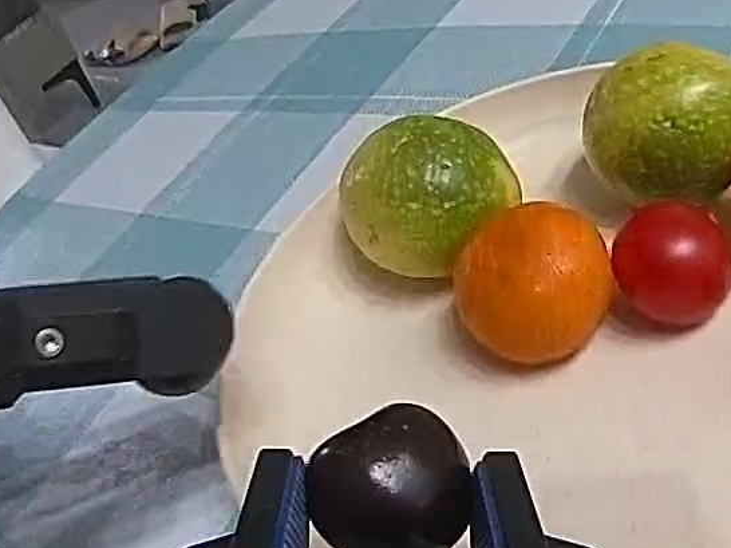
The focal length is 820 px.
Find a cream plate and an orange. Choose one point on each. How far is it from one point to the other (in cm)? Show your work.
Cream plate: pixel (664, 450), depth ≈ 18.0 cm
Orange: pixel (530, 275), depth ≈ 19.3 cm
Offset in the image plane ≈ 5.1 cm
Depth offset = 19.3 − 18.0 = 1.3 cm
Straight-line distance = √(offset in the image plane² + depth offset²) = √(5.1² + 1.3²) = 5.3 cm
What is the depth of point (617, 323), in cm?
21.2
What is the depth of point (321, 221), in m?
0.259
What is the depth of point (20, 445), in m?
0.267
